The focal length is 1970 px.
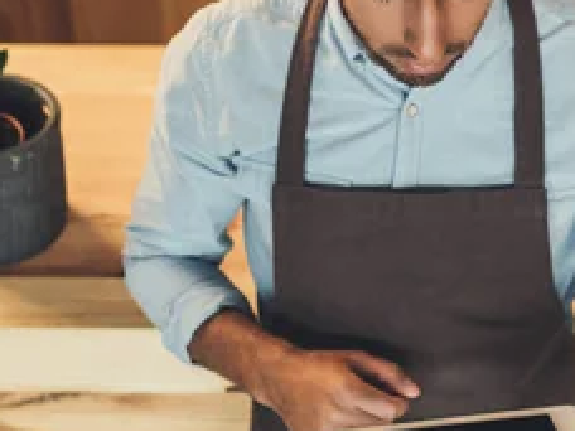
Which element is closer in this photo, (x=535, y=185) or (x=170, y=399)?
(x=535, y=185)

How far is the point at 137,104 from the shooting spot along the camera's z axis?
244cm

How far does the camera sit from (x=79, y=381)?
2.11 metres

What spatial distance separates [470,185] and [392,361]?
19cm

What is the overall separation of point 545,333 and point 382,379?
0.73 ft

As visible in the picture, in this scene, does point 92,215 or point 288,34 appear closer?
point 288,34

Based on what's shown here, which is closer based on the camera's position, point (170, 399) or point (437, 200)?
point (437, 200)

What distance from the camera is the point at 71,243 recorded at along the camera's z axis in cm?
218

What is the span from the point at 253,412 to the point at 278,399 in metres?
0.23

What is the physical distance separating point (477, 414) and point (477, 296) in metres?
0.12

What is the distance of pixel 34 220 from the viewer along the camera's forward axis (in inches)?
84.2

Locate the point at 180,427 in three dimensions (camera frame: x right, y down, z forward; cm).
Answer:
(-12, 24, 225)

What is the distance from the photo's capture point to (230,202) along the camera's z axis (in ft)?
6.46

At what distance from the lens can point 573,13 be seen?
1.86m

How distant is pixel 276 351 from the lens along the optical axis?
1.87m

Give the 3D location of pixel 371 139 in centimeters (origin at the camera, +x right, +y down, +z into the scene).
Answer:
(8, -7, 189)

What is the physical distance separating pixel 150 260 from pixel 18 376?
0.23m

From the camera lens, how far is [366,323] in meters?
1.95

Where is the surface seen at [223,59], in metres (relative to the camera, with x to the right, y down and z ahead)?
(-0.06, -0.15, 1.89)

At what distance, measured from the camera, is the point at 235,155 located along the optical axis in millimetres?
1929

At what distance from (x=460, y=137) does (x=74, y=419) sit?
632mm
